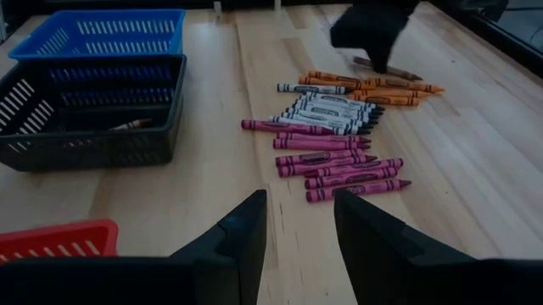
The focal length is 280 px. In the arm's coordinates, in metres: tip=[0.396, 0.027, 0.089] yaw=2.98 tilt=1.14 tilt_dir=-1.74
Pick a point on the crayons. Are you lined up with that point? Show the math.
Crayons: pixel (331, 135)
Where the gripper would land if it went straight down: (286, 287)
Error right in the picture ≈ 0.046 m
Error up in the picture ≈ 0.134 m
Picture right, in the arm's axes = (cos(yaw), sin(yaw)) = (cos(2.98), sin(2.98)) = (-0.987, 0.161)
Picture up, in the arm's axes = (-sin(yaw), cos(yaw)) = (-0.161, -0.987)
Move = error right × picture right + error up × picture up = 0.046 × (-0.987, 0.161) + 0.134 × (-0.161, -0.987) = (-0.067, -0.125) m
Target = tip + move = (0.396, 0.027) + (-0.067, -0.125) = (0.329, -0.098) m
Length of the move = √((-0.067)² + (-0.125)²) = 0.142 m
Lined up (within 0.02 m)? 0.142 ≥ 0.02, so no
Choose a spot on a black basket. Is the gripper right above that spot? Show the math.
Black basket: pixel (85, 110)
Where the gripper would land if it went straight down: (286, 287)
Error right in the picture ≈ -0.208 m
Error up in the picture ≈ 0.170 m
Picture right, in the arm's axes = (cos(yaw), sin(yaw)) = (cos(2.98), sin(2.98)) = (-0.987, 0.161)
Picture up, in the arm's axes = (-sin(yaw), cos(yaw)) = (-0.161, -0.987)
Move = error right × picture right + error up × picture up = -0.208 × (-0.987, 0.161) + 0.170 × (-0.161, -0.987) = (0.178, -0.201) m
Target = tip + move = (0.396, 0.027) + (0.178, -0.201) = (0.574, -0.174) m
Length of the move = √(0.178² + (-0.201)²) = 0.268 m
Lined up (within 0.02 m)? 0.268 ≥ 0.02, so no
